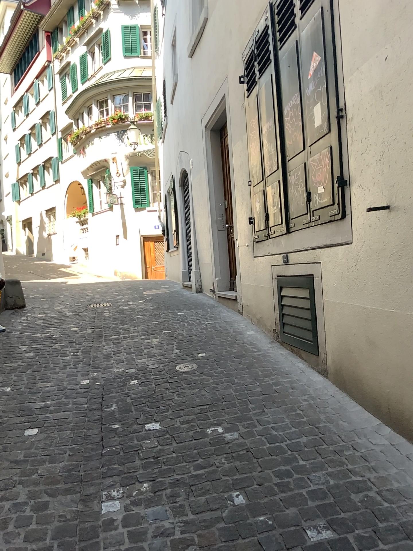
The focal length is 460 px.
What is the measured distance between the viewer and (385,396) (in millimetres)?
2654

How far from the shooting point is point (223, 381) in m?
3.56

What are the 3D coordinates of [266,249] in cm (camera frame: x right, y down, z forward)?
(60, -24, 463)

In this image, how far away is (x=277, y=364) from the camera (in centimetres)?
387

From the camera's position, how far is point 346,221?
295 cm

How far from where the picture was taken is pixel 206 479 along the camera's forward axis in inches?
89.3

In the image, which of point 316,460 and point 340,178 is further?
point 340,178

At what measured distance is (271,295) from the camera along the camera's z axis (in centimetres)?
465

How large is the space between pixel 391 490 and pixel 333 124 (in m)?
2.16

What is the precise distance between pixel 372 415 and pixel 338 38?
234cm

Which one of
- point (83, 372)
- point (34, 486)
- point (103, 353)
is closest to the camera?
point (34, 486)

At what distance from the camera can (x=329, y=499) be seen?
2045 mm

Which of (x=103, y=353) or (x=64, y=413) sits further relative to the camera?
(x=103, y=353)

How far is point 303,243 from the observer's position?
3.71 m

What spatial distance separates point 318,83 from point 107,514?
2908 mm

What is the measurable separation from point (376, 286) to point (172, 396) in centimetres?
164

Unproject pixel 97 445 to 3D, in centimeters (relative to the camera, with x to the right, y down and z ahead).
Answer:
(-65, 100, 269)

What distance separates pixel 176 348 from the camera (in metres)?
4.49

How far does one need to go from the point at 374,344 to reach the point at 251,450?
37.3 inches

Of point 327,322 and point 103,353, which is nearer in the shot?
point 327,322

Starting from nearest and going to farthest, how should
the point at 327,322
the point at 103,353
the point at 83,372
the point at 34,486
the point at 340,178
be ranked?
the point at 34,486, the point at 340,178, the point at 327,322, the point at 83,372, the point at 103,353

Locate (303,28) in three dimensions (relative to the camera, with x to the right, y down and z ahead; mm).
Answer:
(714, -1828, 3412)

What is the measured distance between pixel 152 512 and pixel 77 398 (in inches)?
60.2
